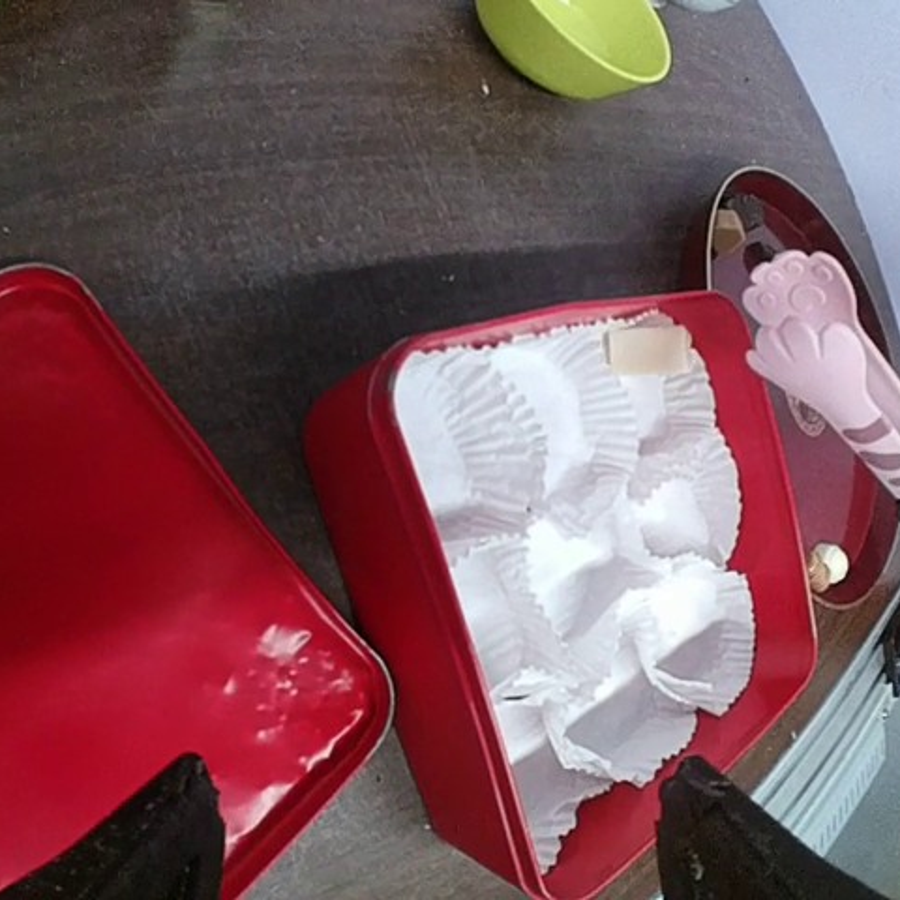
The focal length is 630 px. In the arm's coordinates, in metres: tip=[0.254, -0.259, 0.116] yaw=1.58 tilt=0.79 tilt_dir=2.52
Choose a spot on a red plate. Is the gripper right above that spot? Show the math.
Red plate: pixel (62, 610)
Going straight down, the gripper lands at: (267, 694)
Offset right in the picture ≈ -0.063 m
Offset up in the picture ≈ 0.024 m
Picture right, in the arm's axes = (cos(yaw), sin(yaw)) = (cos(1.58), sin(1.58)) = (-0.009, 1.000)
Picture up, in the arm's axes = (-sin(yaw), cos(yaw)) = (-1.000, -0.009)
Move = offset right · picture right + offset up · picture up = -0.063 · (-0.009, 1.000) + 0.024 · (-1.000, -0.009) = (-0.023, -0.063) m
New position = tip + move = (0.254, -0.259) + (-0.023, -0.063) = (0.231, -0.322) m
Distance to move = √((-0.023)² + (-0.063)²) = 0.067 m
Lined up (within 0.02 m)? 0.067 ≥ 0.02, so no
